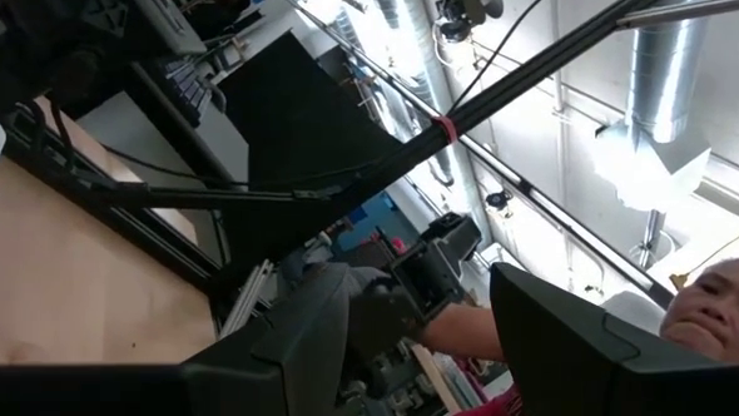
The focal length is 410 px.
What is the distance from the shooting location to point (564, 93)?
326.4 cm

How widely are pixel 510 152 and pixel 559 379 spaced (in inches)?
187.13

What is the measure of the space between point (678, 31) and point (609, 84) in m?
1.05

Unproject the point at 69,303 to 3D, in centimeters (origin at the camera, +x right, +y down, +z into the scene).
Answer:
(-27.0, 8.6, 37.2)

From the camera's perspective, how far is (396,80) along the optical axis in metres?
4.80

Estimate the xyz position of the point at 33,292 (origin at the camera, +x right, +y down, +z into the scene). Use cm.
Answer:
(-27.8, 7.0, 34.3)

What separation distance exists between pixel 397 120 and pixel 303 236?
4.77 metres

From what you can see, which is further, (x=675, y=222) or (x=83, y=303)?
(x=675, y=222)

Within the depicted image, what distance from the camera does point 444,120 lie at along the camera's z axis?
639 millimetres

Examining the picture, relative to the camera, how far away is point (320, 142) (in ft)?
11.23

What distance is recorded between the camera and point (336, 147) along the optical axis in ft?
11.01

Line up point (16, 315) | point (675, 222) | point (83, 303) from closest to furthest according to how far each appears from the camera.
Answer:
point (16, 315), point (83, 303), point (675, 222)

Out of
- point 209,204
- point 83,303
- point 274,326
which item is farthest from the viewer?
point 209,204

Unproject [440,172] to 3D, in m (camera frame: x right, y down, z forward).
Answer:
(0.884, -0.445, 5.030)

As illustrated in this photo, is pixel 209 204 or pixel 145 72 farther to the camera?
pixel 145 72

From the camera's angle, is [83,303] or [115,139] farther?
[115,139]

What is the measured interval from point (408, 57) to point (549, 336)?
16.103 feet

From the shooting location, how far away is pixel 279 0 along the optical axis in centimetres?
504.0

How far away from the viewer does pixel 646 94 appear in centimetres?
203.3

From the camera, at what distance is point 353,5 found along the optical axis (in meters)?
5.03

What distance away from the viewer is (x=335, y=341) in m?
0.09

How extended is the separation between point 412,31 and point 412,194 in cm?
186.9

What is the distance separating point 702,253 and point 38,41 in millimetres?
3121
